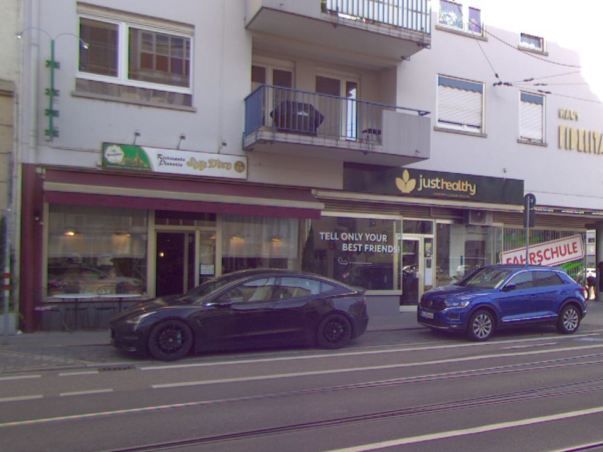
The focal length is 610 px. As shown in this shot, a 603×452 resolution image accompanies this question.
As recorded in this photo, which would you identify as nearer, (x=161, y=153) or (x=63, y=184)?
(x=63, y=184)

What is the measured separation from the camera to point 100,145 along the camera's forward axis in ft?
45.6

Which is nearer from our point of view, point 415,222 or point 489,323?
point 489,323

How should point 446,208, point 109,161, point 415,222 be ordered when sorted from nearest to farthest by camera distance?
point 109,161, point 446,208, point 415,222

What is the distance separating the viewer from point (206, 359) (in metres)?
10.0

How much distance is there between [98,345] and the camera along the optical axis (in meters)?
11.4

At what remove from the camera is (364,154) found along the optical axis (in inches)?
606

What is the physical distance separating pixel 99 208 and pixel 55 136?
176 centimetres

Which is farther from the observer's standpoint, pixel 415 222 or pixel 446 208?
pixel 415 222

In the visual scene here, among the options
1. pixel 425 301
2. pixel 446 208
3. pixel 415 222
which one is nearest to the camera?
pixel 425 301

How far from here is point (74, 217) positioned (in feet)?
47.5

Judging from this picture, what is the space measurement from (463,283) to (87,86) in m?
8.94

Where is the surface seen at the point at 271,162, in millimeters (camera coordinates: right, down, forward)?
(-660, -1469, 15180)

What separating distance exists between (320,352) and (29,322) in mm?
6344

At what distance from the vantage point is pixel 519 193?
15768mm

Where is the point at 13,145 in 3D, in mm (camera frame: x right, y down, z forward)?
(-5552, -1497, 13390)

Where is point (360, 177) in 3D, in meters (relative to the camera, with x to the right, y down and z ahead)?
(1.56, -1.20, 15.93)

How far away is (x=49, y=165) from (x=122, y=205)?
1.68 metres

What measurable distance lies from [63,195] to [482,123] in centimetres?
1107

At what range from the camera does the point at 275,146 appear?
1488 centimetres

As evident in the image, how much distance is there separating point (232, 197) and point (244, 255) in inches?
151

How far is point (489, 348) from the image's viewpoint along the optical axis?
10.2m

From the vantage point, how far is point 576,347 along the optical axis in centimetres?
968
